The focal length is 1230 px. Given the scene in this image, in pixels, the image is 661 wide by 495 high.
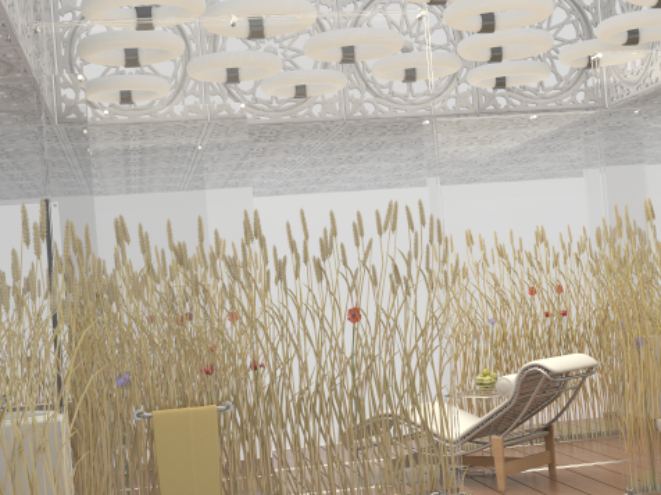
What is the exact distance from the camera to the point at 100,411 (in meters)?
5.44

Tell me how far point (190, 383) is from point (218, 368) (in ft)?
0.46

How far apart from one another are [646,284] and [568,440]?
280 cm

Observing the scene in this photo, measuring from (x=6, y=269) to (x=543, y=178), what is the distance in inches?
245

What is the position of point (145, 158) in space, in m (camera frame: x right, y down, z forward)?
(-0.82, -0.39, 5.52)

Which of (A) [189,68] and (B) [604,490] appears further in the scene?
(B) [604,490]

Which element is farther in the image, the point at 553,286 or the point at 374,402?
the point at 553,286

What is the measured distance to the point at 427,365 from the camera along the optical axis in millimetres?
5679

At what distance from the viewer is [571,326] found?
31.8ft

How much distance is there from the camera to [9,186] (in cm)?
421

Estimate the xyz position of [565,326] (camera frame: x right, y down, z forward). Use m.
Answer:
(1.87, 0.63, 9.70)

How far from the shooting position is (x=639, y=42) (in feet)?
30.0

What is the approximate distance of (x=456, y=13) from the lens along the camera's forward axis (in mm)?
7837

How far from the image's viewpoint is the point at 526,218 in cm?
969

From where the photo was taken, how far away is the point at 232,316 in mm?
5552

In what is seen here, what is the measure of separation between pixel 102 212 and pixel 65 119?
0.44m

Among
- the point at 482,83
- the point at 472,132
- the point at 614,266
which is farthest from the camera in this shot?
the point at 482,83

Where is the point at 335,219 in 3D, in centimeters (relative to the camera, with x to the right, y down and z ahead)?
(2, -13, 564)

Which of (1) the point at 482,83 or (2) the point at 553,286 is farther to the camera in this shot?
(1) the point at 482,83

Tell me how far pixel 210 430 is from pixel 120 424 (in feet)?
1.32

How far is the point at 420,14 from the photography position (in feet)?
18.9

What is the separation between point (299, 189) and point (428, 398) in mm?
1135

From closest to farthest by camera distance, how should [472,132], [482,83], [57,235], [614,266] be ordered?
1. [57,235]
2. [614,266]
3. [472,132]
4. [482,83]
